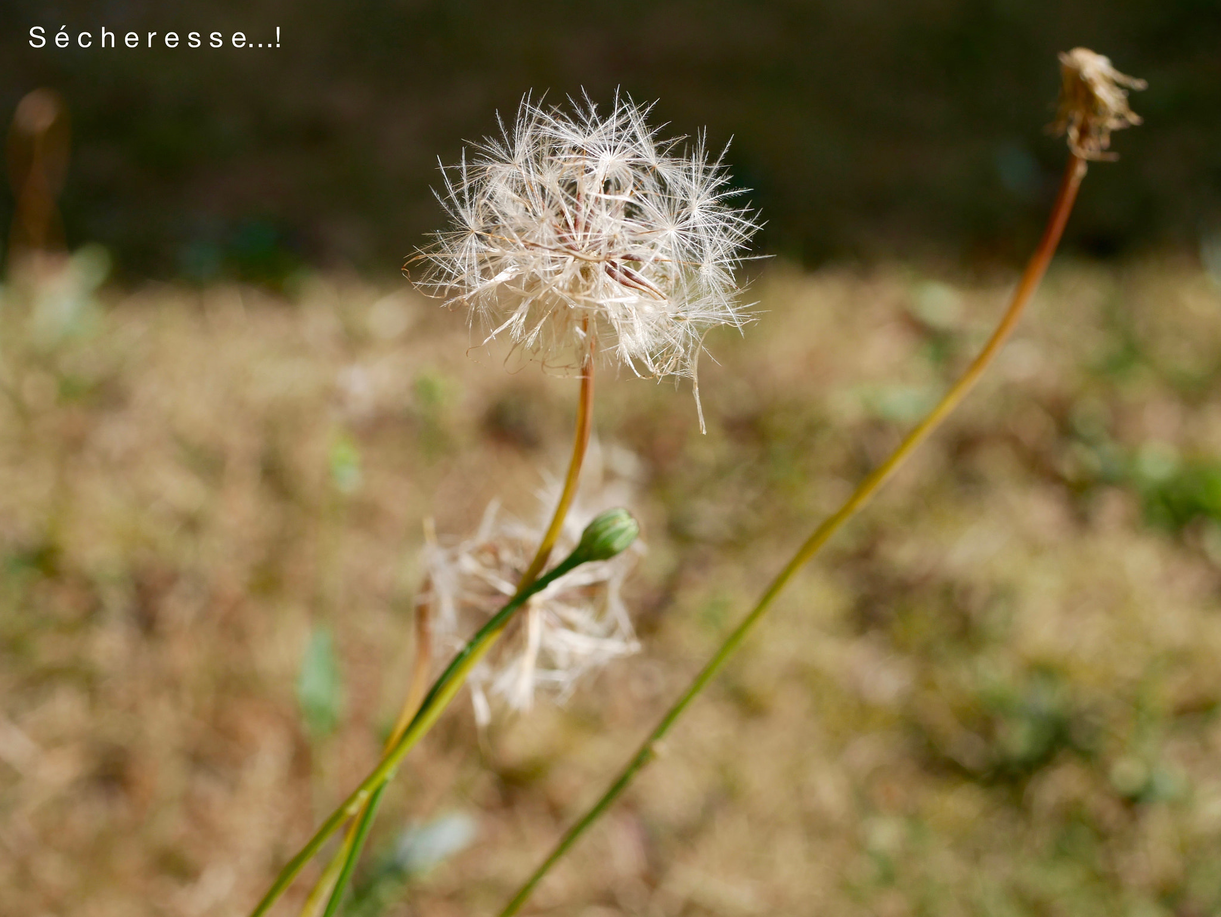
| the dandelion seed near 591,238 width across | 3.7 cm |
| width (the green leaf near 320,685) | 0.9 cm |
| the withered brown flower breadth | 1.1 cm |
| the curved flower stem near 572,470 range from camera | 15.2 cm |
